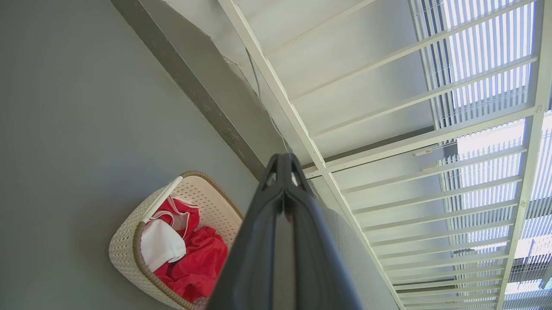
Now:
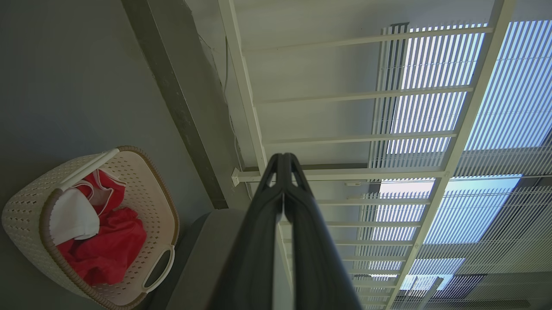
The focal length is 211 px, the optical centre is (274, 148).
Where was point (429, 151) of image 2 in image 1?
[507, 89]
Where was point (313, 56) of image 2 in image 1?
[336, 32]
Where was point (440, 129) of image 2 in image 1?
[514, 58]
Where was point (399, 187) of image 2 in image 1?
[481, 142]
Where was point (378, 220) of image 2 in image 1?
[466, 185]
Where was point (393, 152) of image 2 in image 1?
[461, 103]
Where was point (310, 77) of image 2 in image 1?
[339, 55]
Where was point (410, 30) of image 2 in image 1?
out of view
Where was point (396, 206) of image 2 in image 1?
[484, 163]
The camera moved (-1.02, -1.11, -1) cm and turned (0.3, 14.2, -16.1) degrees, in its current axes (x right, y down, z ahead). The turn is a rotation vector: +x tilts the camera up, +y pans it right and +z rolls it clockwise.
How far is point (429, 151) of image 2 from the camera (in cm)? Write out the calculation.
Match in image 1: (507, 89)
Lens distortion: too large to triangulate
Estimated depth ~ 93.7 cm
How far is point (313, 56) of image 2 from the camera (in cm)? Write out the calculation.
Match in image 1: (336, 32)
Lens distortion: small
With the camera's turn undone = (336, 32) rotated by (-0.3, -14.2, 16.1) degrees = (310, 53)
Disparity in x = 310 - 313 = -3 px, too small to triangulate
Estimated depth ~ 91.3 cm
